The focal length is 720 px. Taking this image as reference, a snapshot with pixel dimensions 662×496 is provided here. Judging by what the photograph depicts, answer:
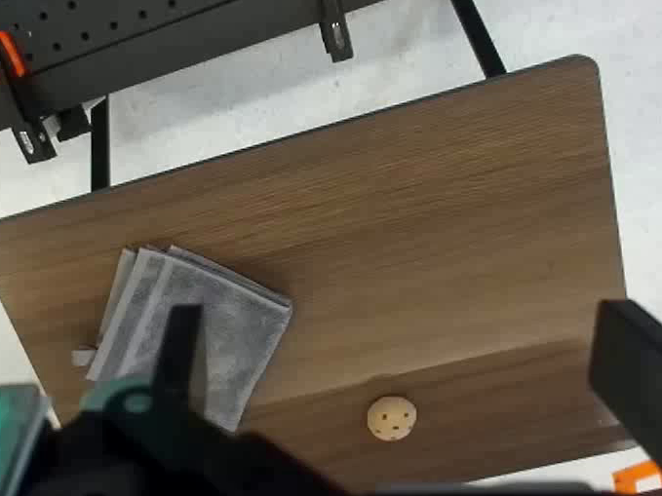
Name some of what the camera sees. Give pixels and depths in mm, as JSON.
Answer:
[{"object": "black bench", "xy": [175, 58], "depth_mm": 598}, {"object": "wood-grain counter", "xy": [438, 219], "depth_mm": 713}]

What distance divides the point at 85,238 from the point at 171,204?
0.319ft

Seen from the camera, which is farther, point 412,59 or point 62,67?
point 412,59

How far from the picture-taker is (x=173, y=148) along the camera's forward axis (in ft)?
4.664

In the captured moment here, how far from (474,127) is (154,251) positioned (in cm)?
33.3

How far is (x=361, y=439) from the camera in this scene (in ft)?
2.674

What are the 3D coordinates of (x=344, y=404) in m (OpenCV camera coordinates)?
(0.014, 0.174, 0.796)

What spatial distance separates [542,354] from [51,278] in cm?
52.4

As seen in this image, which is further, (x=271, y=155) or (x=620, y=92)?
(x=620, y=92)

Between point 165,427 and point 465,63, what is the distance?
136.3 centimetres

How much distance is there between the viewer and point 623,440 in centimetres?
82.6

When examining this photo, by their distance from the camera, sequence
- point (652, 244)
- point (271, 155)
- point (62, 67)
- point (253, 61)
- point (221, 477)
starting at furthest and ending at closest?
point (652, 244) → point (253, 61) → point (271, 155) → point (62, 67) → point (221, 477)

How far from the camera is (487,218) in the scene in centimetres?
71.4

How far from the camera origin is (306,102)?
1398mm

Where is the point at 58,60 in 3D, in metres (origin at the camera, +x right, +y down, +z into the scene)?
(-0.227, -0.156, 0.582)

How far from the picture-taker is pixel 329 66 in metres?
1.375

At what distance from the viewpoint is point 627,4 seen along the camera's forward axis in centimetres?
138.7

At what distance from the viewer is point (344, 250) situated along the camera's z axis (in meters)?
0.723
